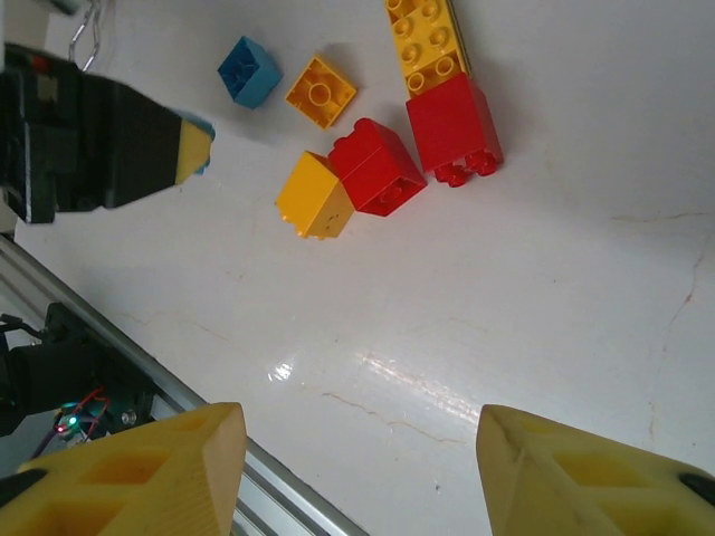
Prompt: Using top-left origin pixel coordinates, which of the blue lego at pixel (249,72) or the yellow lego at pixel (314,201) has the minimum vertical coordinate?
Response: The blue lego

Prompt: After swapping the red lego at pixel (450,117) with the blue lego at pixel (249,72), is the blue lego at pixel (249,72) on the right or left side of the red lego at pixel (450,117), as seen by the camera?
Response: Right

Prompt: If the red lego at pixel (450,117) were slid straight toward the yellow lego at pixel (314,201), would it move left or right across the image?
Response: Left

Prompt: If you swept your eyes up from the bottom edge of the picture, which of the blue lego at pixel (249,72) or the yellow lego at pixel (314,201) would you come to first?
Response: The yellow lego

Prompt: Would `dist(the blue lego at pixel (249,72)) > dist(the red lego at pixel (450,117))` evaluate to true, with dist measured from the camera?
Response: Yes

